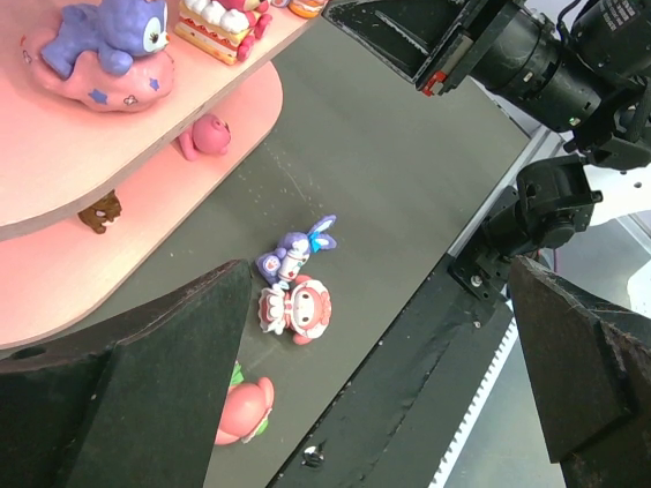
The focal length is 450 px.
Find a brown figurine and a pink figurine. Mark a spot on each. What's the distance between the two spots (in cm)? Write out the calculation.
Brown figurine: at (104, 211), depth ≈ 33.1 cm
Pink figurine: at (206, 136), depth ≈ 39.7 cm
Gap across the image ≈ 8.4 cm
Depth gap = 39.7 - 33.1 = 6.6 cm
Total distance = √(gap across the image² + depth gap²) = √(8.4² + 6.6²) = 10.7 cm
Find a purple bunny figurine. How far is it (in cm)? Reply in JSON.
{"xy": [124, 29], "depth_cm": 18.8}
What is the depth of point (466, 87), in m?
0.732
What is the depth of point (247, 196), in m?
0.454
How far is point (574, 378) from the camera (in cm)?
9.8
